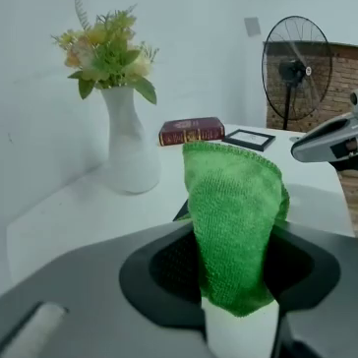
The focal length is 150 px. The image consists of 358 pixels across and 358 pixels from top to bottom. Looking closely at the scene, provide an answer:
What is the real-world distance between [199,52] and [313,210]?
852 mm

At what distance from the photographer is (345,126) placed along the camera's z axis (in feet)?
0.32

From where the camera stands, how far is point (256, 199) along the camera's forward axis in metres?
0.07

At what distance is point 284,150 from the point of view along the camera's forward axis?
343 mm

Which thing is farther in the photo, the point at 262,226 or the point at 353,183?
the point at 353,183

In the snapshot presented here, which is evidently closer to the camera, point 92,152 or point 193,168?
point 193,168

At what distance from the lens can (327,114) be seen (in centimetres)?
104.0

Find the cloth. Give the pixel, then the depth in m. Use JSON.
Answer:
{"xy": [231, 193], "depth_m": 0.071}

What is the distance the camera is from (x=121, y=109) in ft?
0.79

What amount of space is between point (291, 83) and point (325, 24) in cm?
93.1

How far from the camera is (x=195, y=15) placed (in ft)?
1.59

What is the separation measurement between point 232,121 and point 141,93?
1.13 m

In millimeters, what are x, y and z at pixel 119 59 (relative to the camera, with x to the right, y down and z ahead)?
(-95, -158, 170)

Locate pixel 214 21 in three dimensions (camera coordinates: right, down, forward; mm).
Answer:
(147, -978, 595)

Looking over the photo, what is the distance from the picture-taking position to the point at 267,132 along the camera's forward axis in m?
0.46

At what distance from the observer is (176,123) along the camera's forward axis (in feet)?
1.81

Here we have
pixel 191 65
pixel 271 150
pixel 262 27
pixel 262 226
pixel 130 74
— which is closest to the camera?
pixel 262 226

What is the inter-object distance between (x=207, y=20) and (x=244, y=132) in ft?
2.48
